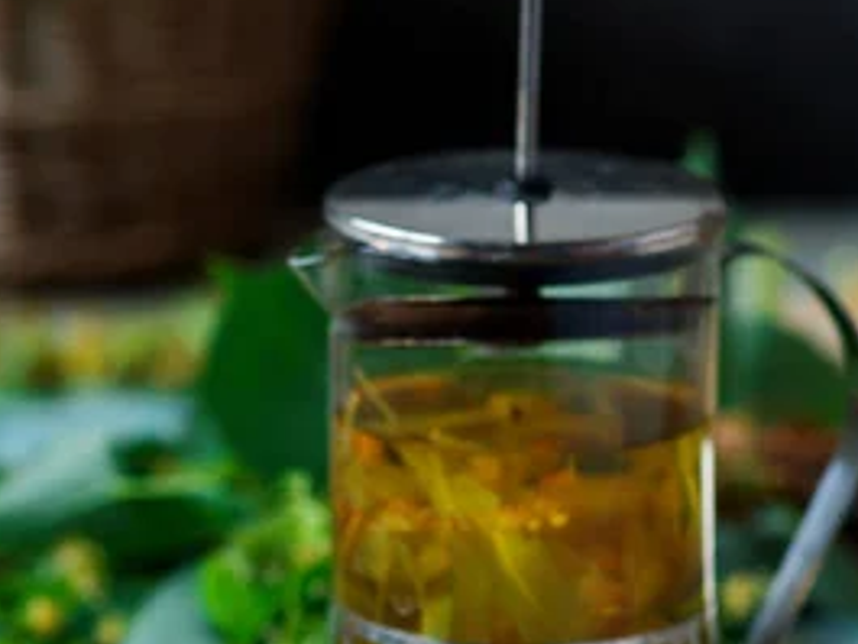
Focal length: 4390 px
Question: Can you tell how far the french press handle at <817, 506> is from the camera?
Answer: The depth at the french press handle at <817, 506> is 0.966 m.

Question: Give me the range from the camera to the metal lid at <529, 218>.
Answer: The distance between the camera and the metal lid at <529, 218> comes out to 0.905 m.

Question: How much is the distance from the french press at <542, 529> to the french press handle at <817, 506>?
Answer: distance from the french press at <542, 529> to the french press handle at <817, 506> is roughly 0.085 m

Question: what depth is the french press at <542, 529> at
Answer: Measured from the camera, the french press at <542, 529> is 0.908 m away.

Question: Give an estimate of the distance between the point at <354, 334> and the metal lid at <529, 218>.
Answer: The point at <354, 334> and the metal lid at <529, 218> are 0.049 m apart.

